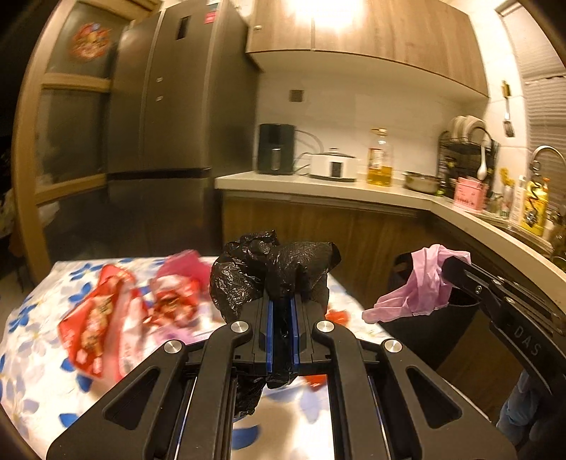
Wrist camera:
Q: What distance separates the crumpled black bag seen at (272, 269) from the spot at (388, 143)? Round it.
A: ~125cm
Q: How far back from the lens is the spot at (237, 224)? Round it.
A: ~100cm
Q: What depth would a depth sensor at the camera report for the crumpled black bag seen at (272, 269)? Round it.
A: ~10cm
Q: Relative to the spot at (183, 364), how far back does the spot at (319, 159) sit? Round it.
A: ~103cm
